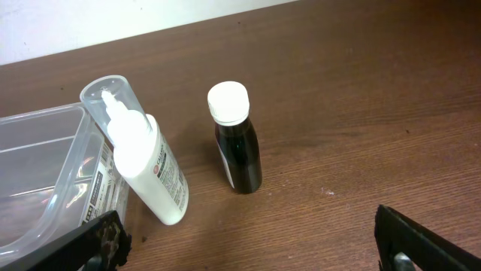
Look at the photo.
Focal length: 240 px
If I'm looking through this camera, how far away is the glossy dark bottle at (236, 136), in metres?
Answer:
Roughly 0.191 m from the viewpoint.
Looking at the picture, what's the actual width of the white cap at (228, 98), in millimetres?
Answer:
Around 29 mm across.
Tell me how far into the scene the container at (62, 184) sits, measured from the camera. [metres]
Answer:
Approximately 0.162 m.
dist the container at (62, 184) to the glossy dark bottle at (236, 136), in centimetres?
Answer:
About 12.4 cm apart.
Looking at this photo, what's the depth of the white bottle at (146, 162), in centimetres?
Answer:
The white bottle at (146, 162) sits about 16.8 cm away.
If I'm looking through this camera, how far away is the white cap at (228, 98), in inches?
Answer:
7.0 in, roughly.
